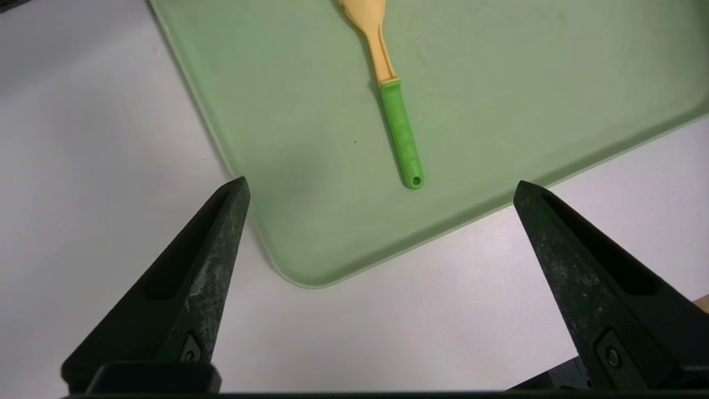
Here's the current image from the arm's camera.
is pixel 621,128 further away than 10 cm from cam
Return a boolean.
true
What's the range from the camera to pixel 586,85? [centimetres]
Looks like 27.1 cm.
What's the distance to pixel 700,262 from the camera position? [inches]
Around 11.3 in.
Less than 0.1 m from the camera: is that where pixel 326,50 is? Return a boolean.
false
